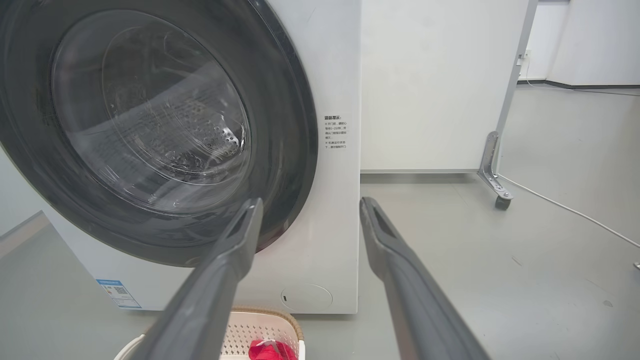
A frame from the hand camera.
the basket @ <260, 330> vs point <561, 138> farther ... point <561, 138>
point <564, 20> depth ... 2.15 metres
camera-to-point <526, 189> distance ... 0.98 metres
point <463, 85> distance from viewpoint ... 0.85 metres
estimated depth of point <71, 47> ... 0.32 metres
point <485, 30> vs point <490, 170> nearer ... point <485, 30>
